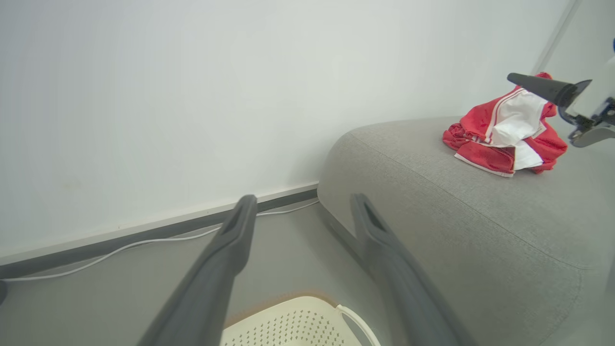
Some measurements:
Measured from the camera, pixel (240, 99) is 55.0 cm away.
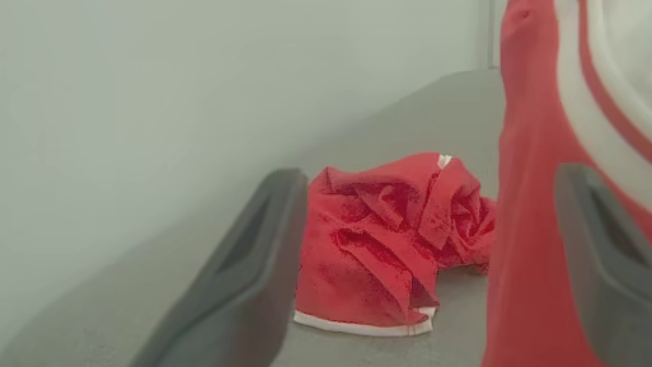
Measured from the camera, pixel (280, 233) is 9.5 cm away.
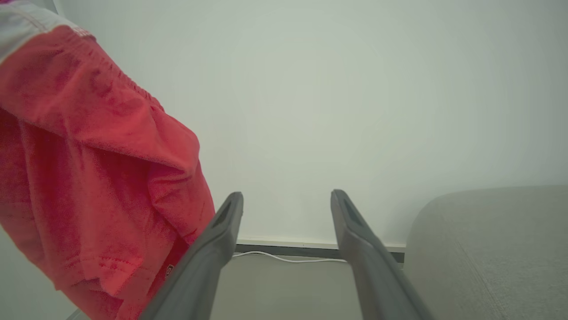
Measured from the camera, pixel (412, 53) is 47.4 cm away.
